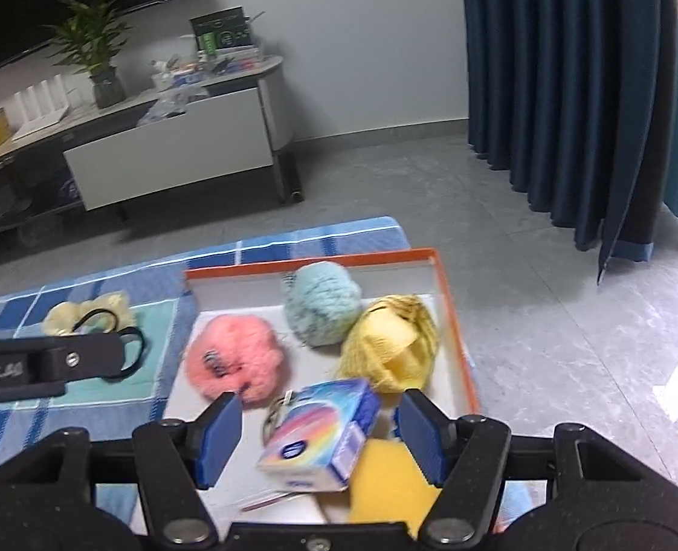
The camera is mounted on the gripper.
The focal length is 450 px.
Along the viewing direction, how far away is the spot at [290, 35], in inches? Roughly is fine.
approx. 57 inches
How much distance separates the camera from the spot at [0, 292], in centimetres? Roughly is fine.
approx. 128 centimetres
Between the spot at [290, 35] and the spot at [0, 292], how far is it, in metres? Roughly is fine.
approx. 1.39 metres
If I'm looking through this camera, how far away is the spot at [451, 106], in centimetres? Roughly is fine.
approx. 168 centimetres
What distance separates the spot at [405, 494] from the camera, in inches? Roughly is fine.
approx. 9 inches
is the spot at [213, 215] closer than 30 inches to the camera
no
